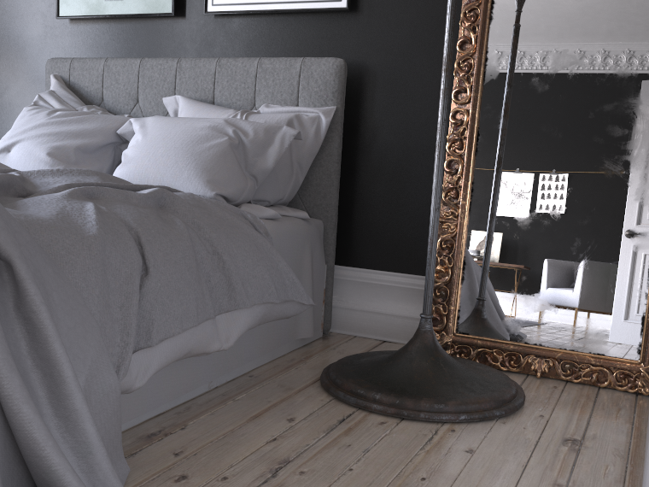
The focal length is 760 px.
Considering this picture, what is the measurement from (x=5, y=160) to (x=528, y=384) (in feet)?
8.28

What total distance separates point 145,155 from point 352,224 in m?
1.05

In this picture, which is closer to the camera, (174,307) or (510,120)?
(174,307)

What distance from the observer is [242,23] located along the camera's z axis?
12.5 ft

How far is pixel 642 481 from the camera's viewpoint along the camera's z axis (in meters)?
2.01

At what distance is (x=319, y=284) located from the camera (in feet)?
11.4

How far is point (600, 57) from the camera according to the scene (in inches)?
120

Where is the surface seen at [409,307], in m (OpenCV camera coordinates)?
(0.40, 0.30, 3.55)

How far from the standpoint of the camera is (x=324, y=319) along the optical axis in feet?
11.8

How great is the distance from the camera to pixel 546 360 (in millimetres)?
3107

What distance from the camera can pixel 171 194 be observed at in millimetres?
2644

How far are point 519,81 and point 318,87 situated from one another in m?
0.89

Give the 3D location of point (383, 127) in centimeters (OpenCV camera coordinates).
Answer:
(28, -54, 355)

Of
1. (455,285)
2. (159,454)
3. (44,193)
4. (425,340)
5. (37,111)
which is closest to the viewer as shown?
(159,454)

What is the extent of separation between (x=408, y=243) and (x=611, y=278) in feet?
3.02

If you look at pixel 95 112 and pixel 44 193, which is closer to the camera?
pixel 44 193

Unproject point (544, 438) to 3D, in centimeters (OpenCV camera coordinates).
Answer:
(71, 63, 243)

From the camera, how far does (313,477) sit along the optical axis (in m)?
2.03

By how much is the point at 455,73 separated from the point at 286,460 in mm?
1877

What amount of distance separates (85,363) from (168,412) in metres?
0.73

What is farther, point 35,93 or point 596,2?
point 35,93

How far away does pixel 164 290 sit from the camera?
2181 mm

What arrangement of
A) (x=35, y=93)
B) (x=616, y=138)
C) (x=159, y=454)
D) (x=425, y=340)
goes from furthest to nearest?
(x=35, y=93)
(x=616, y=138)
(x=425, y=340)
(x=159, y=454)
